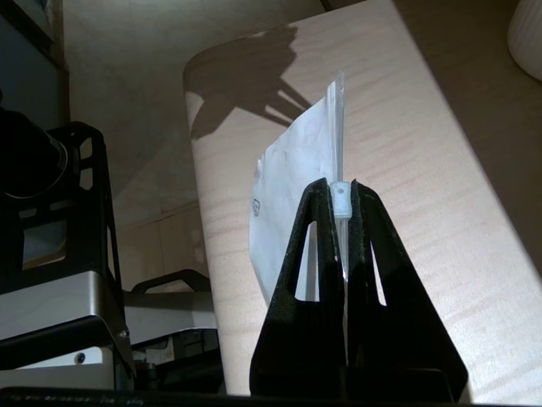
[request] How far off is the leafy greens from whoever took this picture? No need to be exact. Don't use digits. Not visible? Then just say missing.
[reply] missing
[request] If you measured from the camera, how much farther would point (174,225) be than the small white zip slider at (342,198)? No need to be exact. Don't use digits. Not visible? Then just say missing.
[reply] One hundred seven centimetres.
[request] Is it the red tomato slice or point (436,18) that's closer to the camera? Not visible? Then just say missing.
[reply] missing
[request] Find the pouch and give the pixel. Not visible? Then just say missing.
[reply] (295,164)
